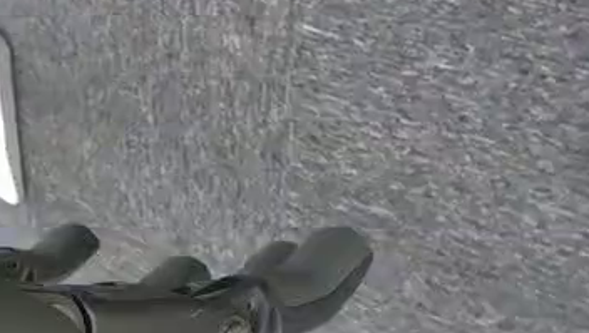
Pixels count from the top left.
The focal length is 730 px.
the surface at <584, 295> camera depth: 68.9 cm.
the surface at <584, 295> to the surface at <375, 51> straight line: 28.5 cm.
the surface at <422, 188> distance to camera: 73.6 cm.
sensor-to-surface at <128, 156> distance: 97.5 cm.
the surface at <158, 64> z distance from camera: 86.8 cm.
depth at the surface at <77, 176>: 106.4 cm.
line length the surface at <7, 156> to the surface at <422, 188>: 69.9 cm.
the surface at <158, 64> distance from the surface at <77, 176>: 29.0 cm.
